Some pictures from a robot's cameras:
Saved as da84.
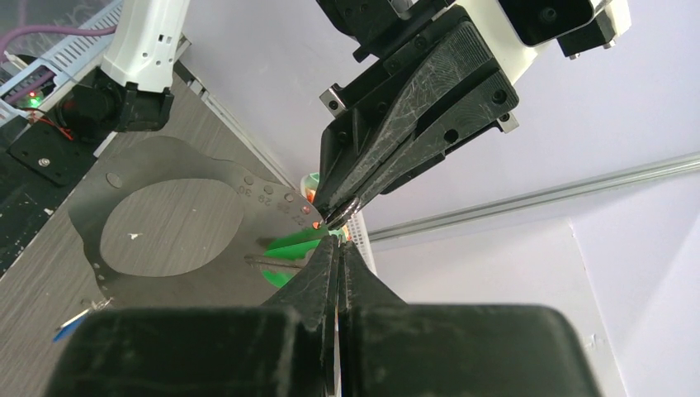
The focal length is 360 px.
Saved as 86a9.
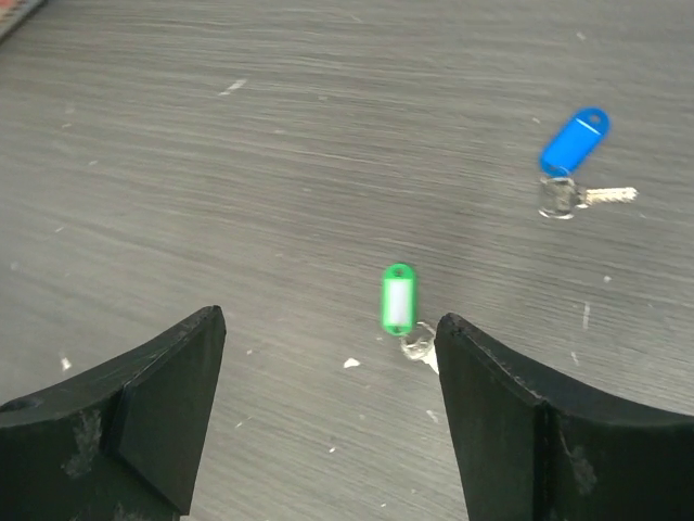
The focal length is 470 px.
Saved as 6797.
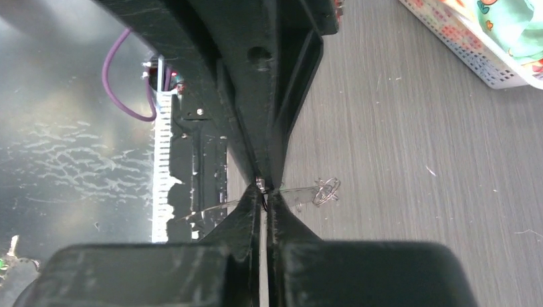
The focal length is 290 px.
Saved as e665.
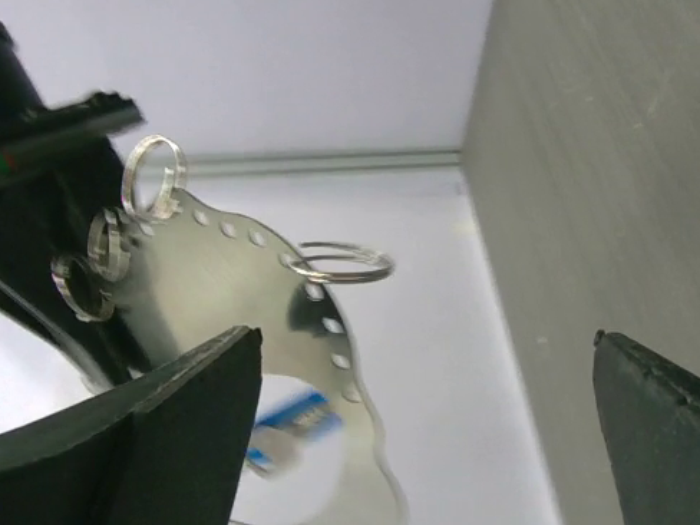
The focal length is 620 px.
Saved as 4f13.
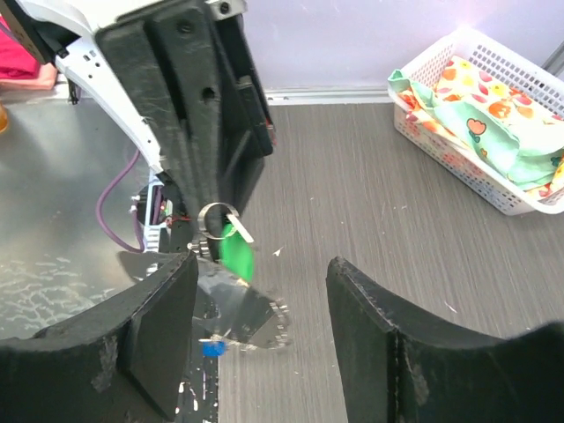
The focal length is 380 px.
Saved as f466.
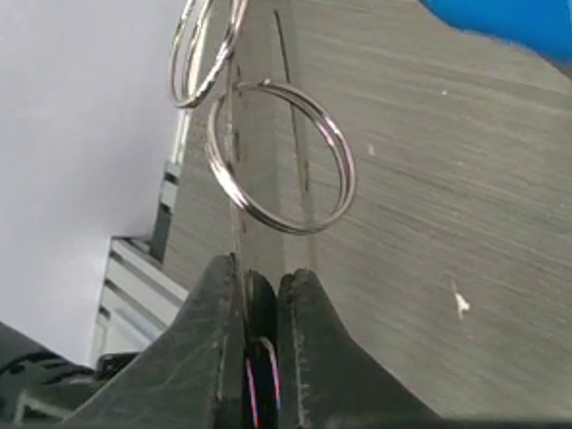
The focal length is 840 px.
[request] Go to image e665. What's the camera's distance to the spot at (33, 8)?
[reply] ~78.9 cm
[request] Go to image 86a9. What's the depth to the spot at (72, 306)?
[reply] ~42.5 cm
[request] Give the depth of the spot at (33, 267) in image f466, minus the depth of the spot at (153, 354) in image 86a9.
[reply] 68.2 cm
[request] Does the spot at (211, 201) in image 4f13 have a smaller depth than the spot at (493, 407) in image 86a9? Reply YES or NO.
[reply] NO
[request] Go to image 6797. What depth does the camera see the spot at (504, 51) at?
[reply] ~46.3 cm
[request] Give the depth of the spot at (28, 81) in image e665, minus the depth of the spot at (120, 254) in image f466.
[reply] -57.4 cm
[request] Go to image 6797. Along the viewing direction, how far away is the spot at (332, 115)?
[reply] ~54.4 cm
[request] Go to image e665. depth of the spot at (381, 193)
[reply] ~99.9 cm
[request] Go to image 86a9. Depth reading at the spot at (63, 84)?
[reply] ~45.2 cm
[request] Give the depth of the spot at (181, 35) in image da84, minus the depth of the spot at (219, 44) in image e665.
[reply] -12.2 cm
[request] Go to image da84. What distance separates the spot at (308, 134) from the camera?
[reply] ~87.5 cm
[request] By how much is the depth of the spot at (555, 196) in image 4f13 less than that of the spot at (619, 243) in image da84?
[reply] 18.1 cm
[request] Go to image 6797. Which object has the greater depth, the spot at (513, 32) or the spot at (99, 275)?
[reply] the spot at (513, 32)
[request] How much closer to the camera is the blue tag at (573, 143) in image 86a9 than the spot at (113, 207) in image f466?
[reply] 53.0 cm
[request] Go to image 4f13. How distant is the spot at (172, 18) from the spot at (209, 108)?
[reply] ~4.3 cm
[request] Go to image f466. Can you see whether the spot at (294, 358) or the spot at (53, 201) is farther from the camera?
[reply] the spot at (53, 201)
